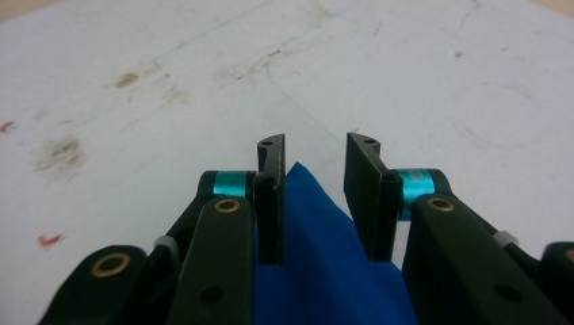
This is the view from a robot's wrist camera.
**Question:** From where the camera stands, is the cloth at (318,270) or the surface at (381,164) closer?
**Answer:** It's the surface at (381,164).

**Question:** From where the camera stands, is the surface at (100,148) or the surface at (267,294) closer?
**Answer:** It's the surface at (267,294).

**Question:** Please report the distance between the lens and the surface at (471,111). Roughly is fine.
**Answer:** Its depth is about 18 centimeters.

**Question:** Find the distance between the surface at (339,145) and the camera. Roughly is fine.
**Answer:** About 17 centimeters from the camera.

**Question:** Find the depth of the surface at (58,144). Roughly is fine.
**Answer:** It's 18 centimeters away.

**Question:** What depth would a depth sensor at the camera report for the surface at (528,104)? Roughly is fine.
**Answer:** I'd estimate 18 centimeters.

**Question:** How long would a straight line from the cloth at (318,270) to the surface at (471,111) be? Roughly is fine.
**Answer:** Looks like 13 centimeters.

